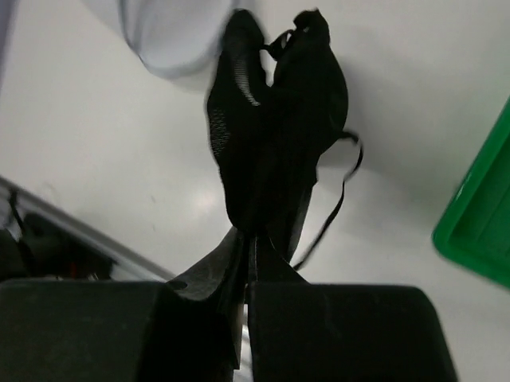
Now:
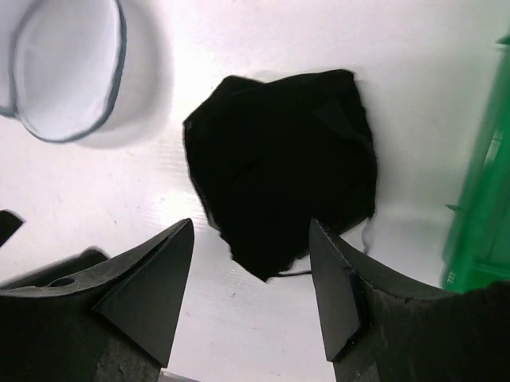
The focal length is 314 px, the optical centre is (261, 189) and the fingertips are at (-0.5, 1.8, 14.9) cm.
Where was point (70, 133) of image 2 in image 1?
[177, 64]
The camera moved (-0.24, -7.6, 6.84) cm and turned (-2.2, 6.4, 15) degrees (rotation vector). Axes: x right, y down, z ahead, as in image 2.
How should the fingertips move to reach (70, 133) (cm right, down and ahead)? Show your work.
Same point in image 1: (177, 64)
Lens distortion: small
Without the rotation = (177, 64) rotated by (2.2, -6.4, -15) degrees = (103, 77)
Disparity in y = 77 - 133 = -56 px
Pixels from centre = 77 - 189 = -112 px
Depth = (focal length × move down - pixels from centre × move ahead) / disparity = (314 × (-7.6) - (-112) × 6.84) / (-56) = (-2386.4 - (-766.08)) / (-56) = -1620.32 / (-56) = 28.9 cm
Right of the camera ≈ -17.8 cm
Down from the camera ≈ -5.2 cm
From the fingertips = (right, down, depth) - fingertips = (-17.8, -5.2, 28.9) - (-0.5, 1.8, 14.9) = (-17.3, -7.0, 14.0) cm
Would closing now pinch that exact spot? no
